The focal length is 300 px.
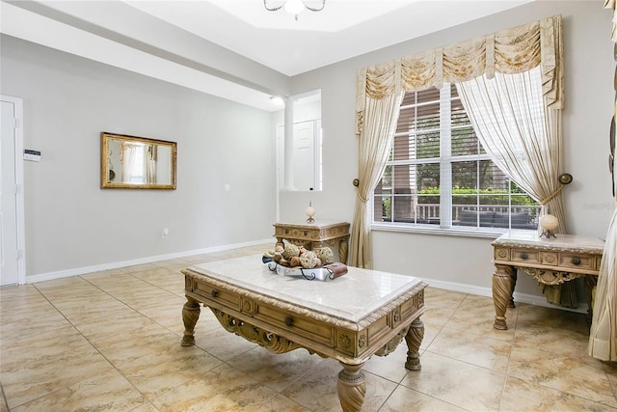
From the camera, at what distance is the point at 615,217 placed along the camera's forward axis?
184cm

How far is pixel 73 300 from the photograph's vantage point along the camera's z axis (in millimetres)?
3047

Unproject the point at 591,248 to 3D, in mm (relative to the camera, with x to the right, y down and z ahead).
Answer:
(1947, 292, 2070)

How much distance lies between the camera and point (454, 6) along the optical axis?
291 centimetres

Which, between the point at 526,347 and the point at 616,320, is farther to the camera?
the point at 526,347

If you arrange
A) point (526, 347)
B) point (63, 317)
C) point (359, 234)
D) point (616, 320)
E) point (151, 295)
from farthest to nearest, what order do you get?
1. point (359, 234)
2. point (151, 295)
3. point (63, 317)
4. point (526, 347)
5. point (616, 320)

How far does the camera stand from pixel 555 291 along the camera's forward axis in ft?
8.74

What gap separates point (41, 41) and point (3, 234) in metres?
2.29

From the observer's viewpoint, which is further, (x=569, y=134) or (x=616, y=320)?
(x=569, y=134)

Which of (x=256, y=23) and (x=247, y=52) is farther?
(x=247, y=52)

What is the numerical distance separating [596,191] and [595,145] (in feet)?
1.30

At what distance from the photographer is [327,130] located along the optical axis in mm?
4207

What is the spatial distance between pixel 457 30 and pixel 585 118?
151cm

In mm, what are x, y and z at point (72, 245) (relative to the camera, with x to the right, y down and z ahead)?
(-3114, 522, 3975)

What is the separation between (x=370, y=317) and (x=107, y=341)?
80.4 inches

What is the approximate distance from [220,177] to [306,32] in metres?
3.20

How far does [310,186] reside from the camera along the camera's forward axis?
236 inches

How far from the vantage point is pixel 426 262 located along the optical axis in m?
3.47

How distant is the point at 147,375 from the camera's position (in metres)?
1.78

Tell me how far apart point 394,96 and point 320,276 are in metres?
2.69

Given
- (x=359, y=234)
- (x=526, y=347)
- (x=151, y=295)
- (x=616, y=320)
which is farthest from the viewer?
(x=359, y=234)

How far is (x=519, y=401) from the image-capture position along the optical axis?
1.53m

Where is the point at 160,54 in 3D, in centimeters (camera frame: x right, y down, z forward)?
(-158, -162, 322)
